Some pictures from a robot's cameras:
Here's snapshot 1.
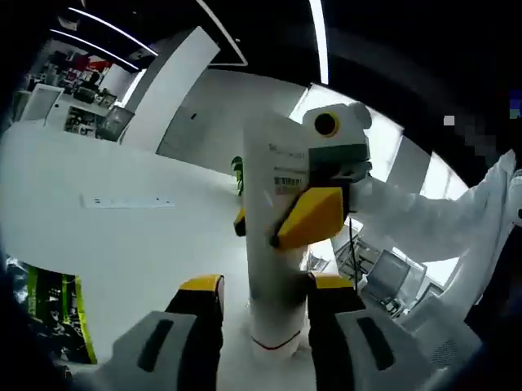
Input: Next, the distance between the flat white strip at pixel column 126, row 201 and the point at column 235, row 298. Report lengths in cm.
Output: 33.6 cm
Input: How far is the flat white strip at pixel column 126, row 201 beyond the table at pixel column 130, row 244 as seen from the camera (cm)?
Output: 10.0 cm
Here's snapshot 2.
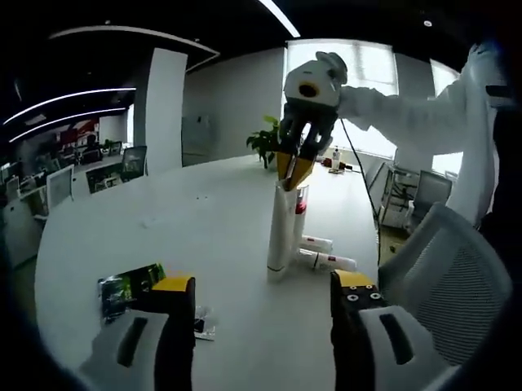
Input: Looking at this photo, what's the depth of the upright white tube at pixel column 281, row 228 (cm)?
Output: 23.7 cm
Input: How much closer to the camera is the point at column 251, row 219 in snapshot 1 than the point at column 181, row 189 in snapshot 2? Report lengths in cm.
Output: 62.1 cm
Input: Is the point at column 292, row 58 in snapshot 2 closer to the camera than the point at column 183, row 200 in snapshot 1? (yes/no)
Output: No
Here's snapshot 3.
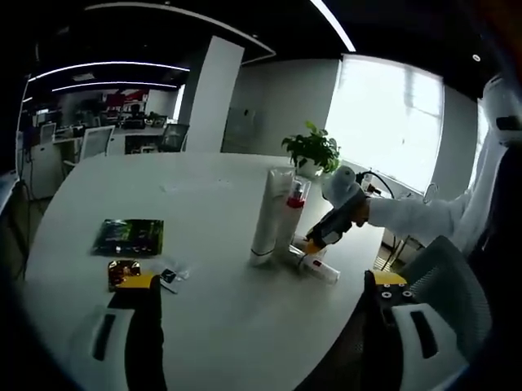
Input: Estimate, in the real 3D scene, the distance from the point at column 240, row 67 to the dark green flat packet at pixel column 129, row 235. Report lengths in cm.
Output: 458.2 cm
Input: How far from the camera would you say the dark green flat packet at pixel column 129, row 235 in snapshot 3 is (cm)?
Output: 26.4 cm
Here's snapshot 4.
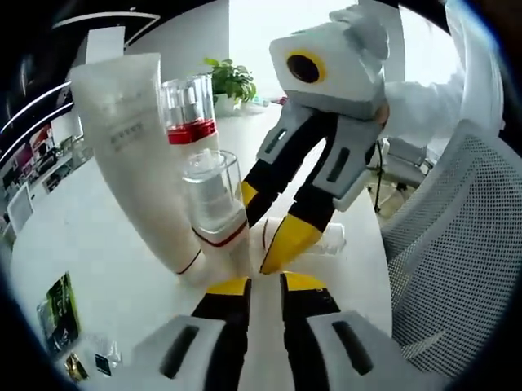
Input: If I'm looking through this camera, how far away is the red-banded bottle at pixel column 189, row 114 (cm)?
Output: 10.7 cm
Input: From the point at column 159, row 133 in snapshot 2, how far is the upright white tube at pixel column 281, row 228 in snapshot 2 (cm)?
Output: 293.3 cm
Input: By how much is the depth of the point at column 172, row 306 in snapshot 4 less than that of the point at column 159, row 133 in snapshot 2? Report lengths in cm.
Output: 221.8 cm
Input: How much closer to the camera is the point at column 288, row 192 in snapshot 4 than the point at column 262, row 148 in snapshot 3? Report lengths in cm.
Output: 300.5 cm
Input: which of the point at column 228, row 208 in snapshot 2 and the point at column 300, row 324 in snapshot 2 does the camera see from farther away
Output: The point at column 228, row 208 in snapshot 2
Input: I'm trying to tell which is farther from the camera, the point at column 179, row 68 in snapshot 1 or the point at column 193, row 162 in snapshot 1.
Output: The point at column 193, row 162 in snapshot 1
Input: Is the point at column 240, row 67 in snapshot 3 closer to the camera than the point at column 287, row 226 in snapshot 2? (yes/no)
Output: No
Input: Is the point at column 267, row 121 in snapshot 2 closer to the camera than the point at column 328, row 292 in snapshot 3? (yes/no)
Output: No
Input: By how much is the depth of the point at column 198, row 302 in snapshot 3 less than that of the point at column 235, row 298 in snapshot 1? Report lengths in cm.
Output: 5.6 cm
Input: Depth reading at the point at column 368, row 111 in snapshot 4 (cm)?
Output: 8.7 cm
